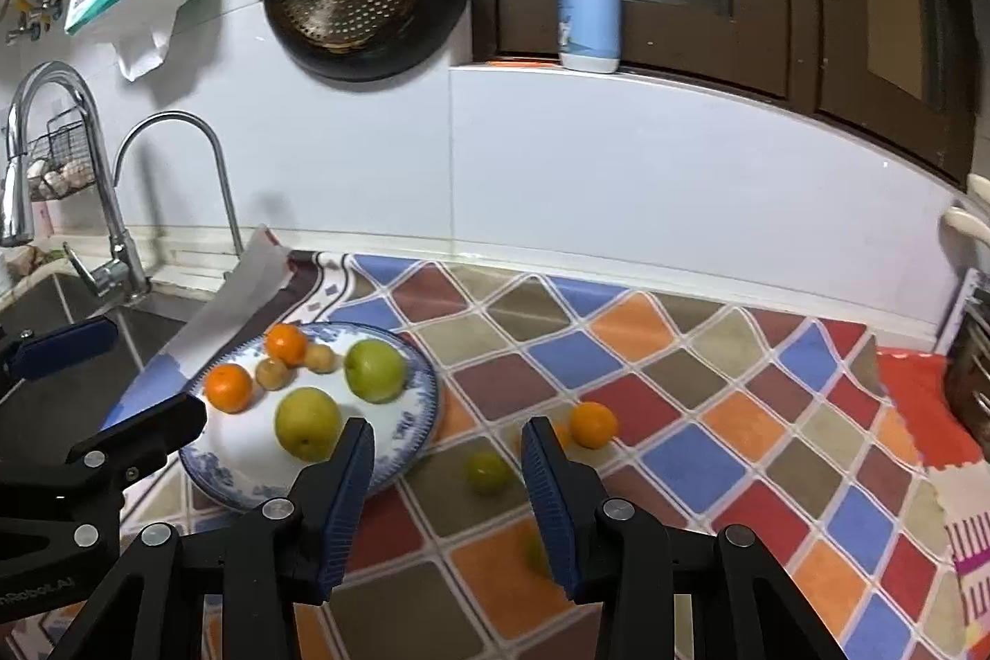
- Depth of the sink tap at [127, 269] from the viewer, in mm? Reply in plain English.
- The sink tap at [127, 269] has a depth from the camera of 512 mm.
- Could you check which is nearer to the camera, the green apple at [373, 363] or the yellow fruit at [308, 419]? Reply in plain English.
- Between the green apple at [373, 363] and the yellow fruit at [308, 419], the one closer to the camera is the yellow fruit.
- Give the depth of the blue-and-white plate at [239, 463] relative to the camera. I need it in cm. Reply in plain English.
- From the viewpoint of this photo, the blue-and-white plate at [239, 463] is 27.0 cm away.
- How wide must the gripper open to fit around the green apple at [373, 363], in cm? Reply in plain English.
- From the image, the width of the green apple at [373, 363] is estimated at 4.7 cm.
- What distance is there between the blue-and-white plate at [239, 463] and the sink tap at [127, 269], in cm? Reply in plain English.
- Measured point to point, the blue-and-white plate at [239, 463] and the sink tap at [127, 269] are 44.7 cm apart.
